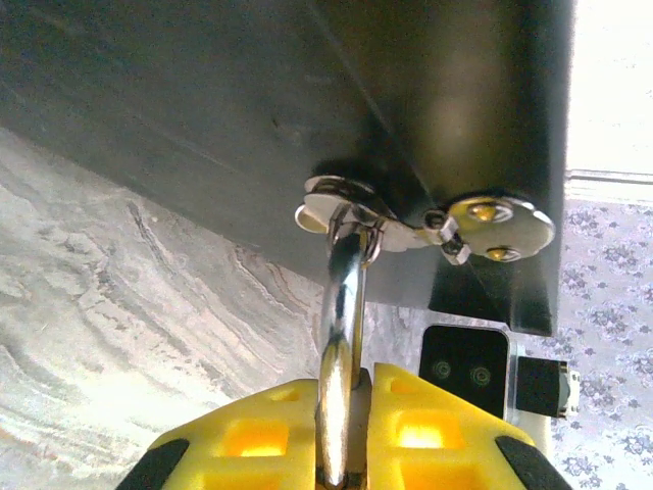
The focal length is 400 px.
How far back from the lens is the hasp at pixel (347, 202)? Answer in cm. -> about 7.0 centimeters
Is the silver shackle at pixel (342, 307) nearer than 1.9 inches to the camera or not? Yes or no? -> no
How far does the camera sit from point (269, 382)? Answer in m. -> about 0.189 meters
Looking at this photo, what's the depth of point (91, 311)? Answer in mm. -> about 110 millimeters
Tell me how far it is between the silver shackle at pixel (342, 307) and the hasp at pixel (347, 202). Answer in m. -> about 0.018 meters
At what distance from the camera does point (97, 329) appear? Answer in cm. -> about 11.2 centimeters
